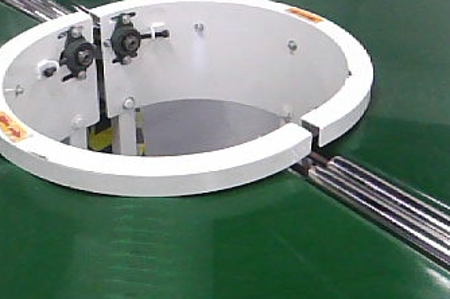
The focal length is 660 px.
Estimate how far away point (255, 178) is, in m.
0.842
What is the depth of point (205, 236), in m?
0.768
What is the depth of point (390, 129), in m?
0.982
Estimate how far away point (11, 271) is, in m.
0.722
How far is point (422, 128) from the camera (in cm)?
99.0
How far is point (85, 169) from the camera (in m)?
0.823
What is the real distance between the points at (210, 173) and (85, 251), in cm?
17.8
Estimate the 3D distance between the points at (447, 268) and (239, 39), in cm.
70.1
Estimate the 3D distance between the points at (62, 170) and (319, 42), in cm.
56.8
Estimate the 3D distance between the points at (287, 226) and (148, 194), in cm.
17.3
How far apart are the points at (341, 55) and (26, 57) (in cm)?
53.9
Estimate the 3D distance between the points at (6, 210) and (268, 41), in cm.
66.3
